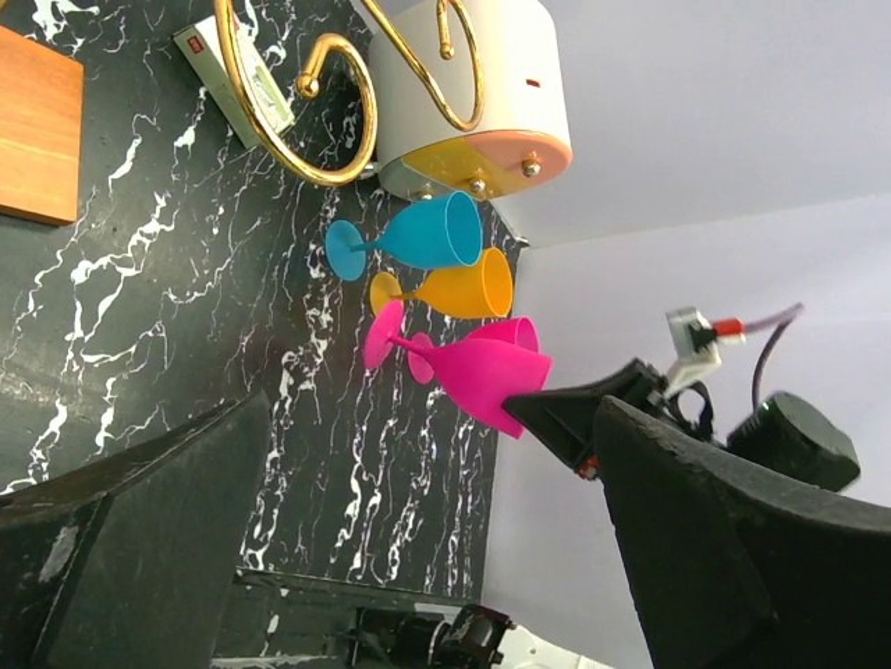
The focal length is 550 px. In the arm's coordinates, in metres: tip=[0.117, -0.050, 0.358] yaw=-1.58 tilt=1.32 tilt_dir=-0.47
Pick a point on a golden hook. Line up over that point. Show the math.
Golden hook: pixel (329, 42)
Where the gripper would land: left of the image
Offset right in the image ≈ -0.031 m, ignoring height (the point only appears right of the landing spot because of the viewpoint)
Offset up in the image ≈ 0.097 m
Image right, in the arm's axes = (cos(yaw), sin(yaw)) = (cos(-1.58), sin(-1.58)) = (-0.009, -1.000)
Image up, in the arm's axes = (-sin(yaw), cos(yaw)) = (1.000, -0.009)
Move = offset right × image right + offset up × image up = -0.031 × (-0.009, -1.000) + 0.097 × (1.000, -0.009) = (0.097, 0.030) m
New position = tip + move = (0.117, -0.050) + (0.097, 0.030) = (0.214, -0.020) m
Length of the move = √(0.097² + 0.030²) = 0.102 m
Lined up to begin with (within 0.02 m)? 0.102 ≥ 0.02, so no
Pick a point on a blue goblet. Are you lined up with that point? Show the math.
Blue goblet: pixel (435, 233)
Where the gripper would land: left of the image
Offset right in the image ≈ 0.332 m
Offset up in the image ≈ 0.198 m
Image right, in the arm's axes = (cos(yaw), sin(yaw)) = (cos(-1.58), sin(-1.58)) = (-0.009, -1.000)
Image up, in the arm's axes = (-sin(yaw), cos(yaw)) = (1.000, -0.009)
Move = offset right × image right + offset up × image up = 0.332 × (-0.009, -1.000) + 0.198 × (1.000, -0.009) = (0.195, -0.334) m
New position = tip + move = (0.117, -0.050) + (0.195, -0.334) = (0.312, -0.384) m
Length of the move = √(0.195² + (-0.334)²) = 0.387 m
Lined up (within 0.02 m)? 0.387 ≥ 0.02, so no
